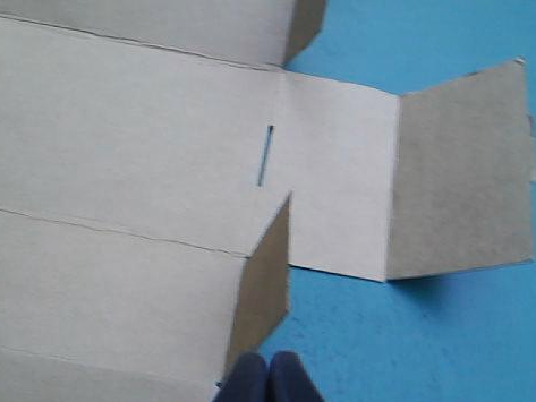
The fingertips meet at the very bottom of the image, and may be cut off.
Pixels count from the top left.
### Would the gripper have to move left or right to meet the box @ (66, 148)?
Left.

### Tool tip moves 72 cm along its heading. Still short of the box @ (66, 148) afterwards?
No.

